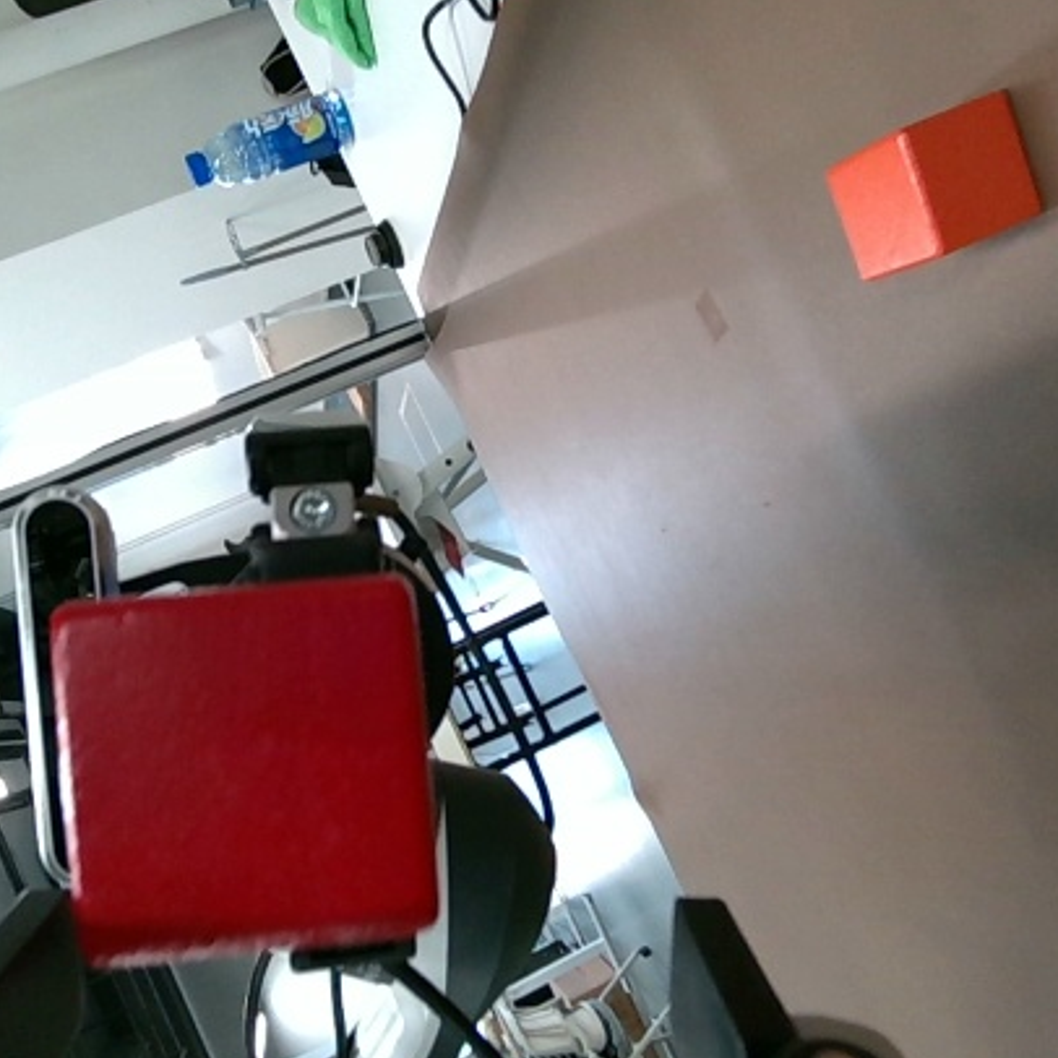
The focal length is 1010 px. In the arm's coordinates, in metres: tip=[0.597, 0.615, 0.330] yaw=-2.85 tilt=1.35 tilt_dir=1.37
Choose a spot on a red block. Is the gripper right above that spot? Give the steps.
Red block: pixel (947, 183)
Where the gripper would land: right of the picture
Gap right in the picture ≈ -0.149 m
Gap up in the picture ≈ -0.106 m
Picture right, in the arm's axes = (cos(yaw), sin(yaw)) = (cos(-2.85), sin(-2.85)) = (-0.958, -0.287)
Picture up, in the arm's axes = (-sin(yaw), cos(yaw)) = (0.287, -0.958)
Move = gap right × picture right + gap up × picture up = -0.149 × (-0.958, -0.287) + (-0.106) × (0.287, -0.958) = (0.112, 0.144) m
New position = tip + move = (0.597, 0.615) + (0.112, 0.144) = (0.709, 0.759) m
Length of the move = √(0.112² + 0.144²) = 0.182 m
Lined up (within 0.02 m)? 0.182 ≥ 0.02, so no
